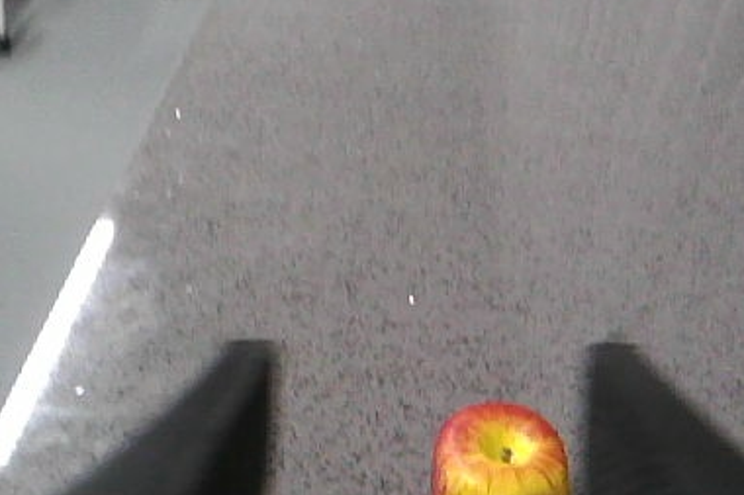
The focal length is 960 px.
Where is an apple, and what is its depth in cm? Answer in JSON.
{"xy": [500, 456], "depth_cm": 44.2}
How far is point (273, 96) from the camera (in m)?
0.844
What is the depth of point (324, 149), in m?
0.775
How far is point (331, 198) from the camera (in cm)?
71.7
